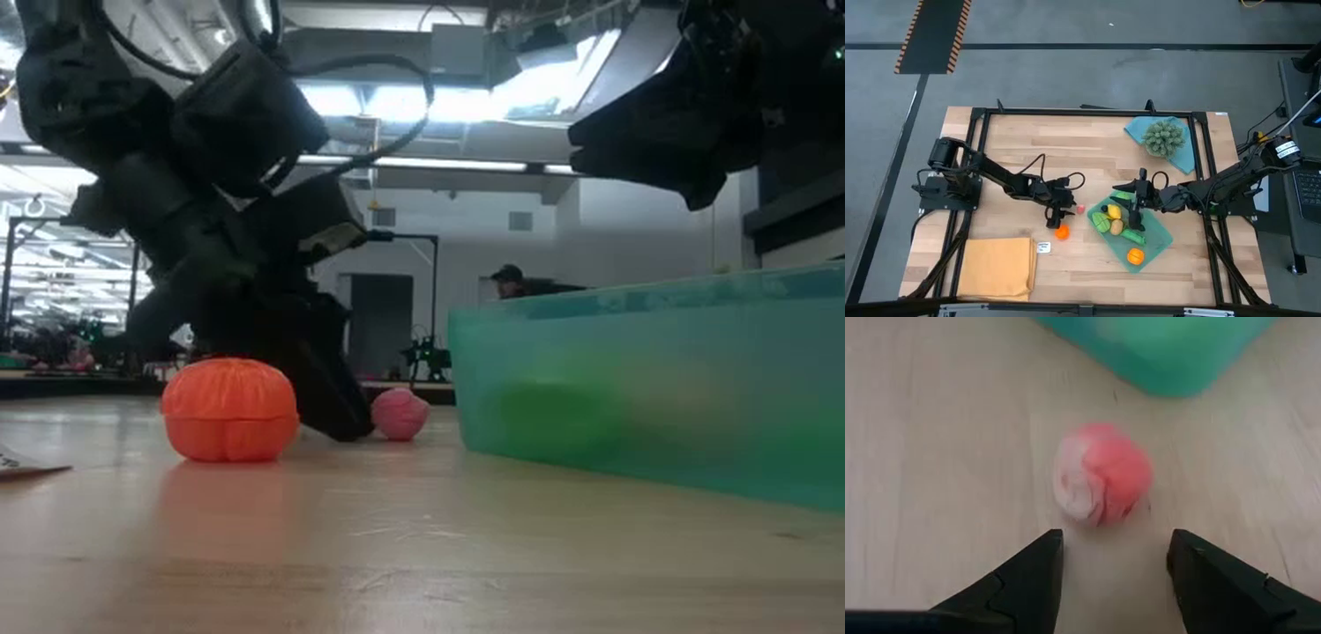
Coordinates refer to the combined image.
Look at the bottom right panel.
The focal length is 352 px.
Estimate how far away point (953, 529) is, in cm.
11.4
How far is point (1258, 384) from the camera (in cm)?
13.7
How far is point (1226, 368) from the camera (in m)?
0.14
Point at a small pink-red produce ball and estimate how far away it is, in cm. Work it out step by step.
Position in the image: (1102, 474)
Endpoints: (1055, 474), (1150, 474)
Apparent size = 1150 − 1055 = 95 px
Physical size ≈ 2.8 cm
Depth = focal length × physical size ÷ apparent size = 352 × 2.8 ÷ 95 = 10.4 cm
